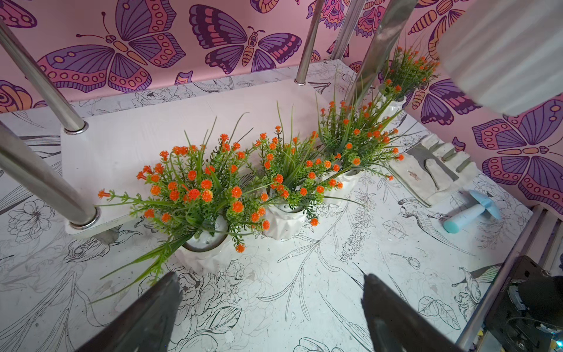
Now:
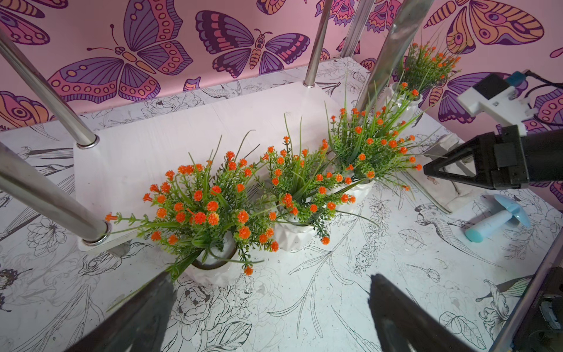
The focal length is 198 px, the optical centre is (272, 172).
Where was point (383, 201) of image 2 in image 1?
[369, 194]
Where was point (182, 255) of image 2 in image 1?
[174, 235]
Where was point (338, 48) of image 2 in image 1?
[328, 51]
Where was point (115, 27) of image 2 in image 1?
[106, 14]
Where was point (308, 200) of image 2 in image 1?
[297, 188]
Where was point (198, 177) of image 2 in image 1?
[191, 159]
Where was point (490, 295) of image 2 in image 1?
[464, 281]
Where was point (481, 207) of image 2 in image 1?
[458, 201]
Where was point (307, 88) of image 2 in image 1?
[298, 86]
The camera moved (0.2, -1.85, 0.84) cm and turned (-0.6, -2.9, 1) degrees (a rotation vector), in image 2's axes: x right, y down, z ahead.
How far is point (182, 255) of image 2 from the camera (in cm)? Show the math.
In image 1: (174, 235)
Lens distortion: small
Without the rotation = (174, 235) rotated by (0.6, 2.9, -1) degrees = (188, 233)
Shift in y = 233 - 255 = -22 px
Pixels from centre = 233 - 172 = 61 px
Depth = (focal length * move down - pixels from centre * move ahead) / shift = (198 * (-1.85) - 61 * 0.84) / (-22) = (-366.3 - 51.24) / (-22) = -417.54 / (-22) = 19.0 cm
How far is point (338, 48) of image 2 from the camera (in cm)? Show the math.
In image 1: (328, 51)
Lens distortion: small, but non-square pixels can throw off triangulation
Estimated depth: about 75.3 cm
